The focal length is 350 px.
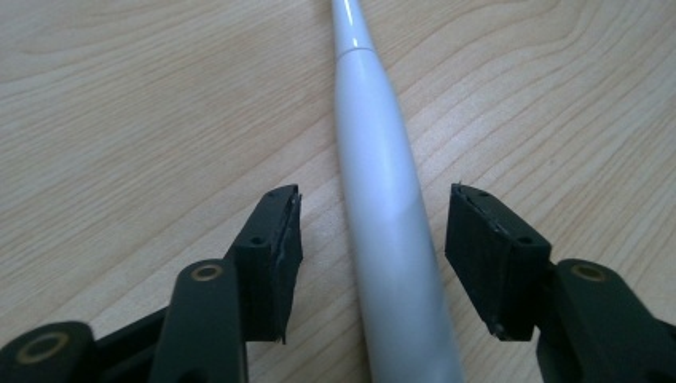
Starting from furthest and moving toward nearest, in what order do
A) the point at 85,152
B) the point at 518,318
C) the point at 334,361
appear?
the point at 85,152 → the point at 334,361 → the point at 518,318

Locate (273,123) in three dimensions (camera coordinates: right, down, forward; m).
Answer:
(-0.025, -0.027, 0.135)

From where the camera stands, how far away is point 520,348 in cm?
11.1

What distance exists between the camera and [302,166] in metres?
0.13

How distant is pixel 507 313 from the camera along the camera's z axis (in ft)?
0.24

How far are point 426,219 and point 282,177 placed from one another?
0.06 meters

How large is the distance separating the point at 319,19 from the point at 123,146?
9.6cm

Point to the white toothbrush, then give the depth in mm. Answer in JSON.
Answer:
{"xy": [381, 198], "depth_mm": 91}

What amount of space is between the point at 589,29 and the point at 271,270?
17.3 cm

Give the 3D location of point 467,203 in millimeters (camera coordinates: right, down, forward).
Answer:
(32, 3, 85)

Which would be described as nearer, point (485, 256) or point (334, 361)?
point (485, 256)

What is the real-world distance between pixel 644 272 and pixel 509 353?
0.06 meters

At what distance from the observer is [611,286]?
62 millimetres

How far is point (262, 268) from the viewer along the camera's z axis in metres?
0.07

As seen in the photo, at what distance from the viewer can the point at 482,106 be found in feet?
0.46

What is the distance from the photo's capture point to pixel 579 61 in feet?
0.48

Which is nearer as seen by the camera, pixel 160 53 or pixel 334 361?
pixel 334 361

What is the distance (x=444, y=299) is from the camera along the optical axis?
0.09 metres
